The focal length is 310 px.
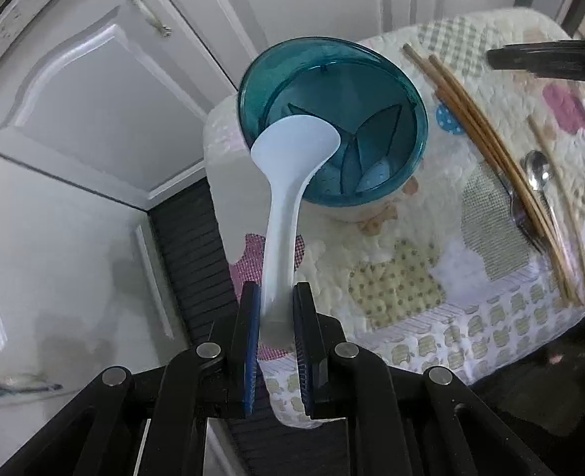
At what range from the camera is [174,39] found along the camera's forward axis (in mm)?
397

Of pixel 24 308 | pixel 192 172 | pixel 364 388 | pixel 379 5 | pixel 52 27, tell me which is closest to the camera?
pixel 364 388

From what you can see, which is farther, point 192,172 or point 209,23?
point 192,172

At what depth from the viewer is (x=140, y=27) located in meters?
0.341

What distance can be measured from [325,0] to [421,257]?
0.476 m

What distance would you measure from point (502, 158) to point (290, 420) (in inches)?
13.94

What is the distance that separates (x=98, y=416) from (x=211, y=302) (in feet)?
2.649

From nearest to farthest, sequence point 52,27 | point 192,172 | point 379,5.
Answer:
point 52,27
point 379,5
point 192,172

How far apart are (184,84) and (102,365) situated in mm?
566

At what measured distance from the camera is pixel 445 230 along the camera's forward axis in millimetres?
270

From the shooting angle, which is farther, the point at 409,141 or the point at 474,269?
the point at 474,269

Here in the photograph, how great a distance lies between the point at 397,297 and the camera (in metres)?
0.273

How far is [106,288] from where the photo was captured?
594 mm

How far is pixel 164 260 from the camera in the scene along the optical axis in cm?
87.7

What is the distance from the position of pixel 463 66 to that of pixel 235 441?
986 mm

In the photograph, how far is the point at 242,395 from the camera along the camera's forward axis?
0.234 feet

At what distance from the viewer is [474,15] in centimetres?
28.7

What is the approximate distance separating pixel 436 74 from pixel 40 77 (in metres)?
0.570

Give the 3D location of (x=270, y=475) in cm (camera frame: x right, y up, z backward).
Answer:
(-5.1, -69.7, -70.3)

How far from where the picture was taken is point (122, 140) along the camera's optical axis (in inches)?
22.13

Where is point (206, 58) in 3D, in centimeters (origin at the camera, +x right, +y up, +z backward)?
(-15.0, 31.8, -46.5)

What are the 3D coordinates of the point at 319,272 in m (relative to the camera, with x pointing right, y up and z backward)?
(0.026, -0.034, -0.294)
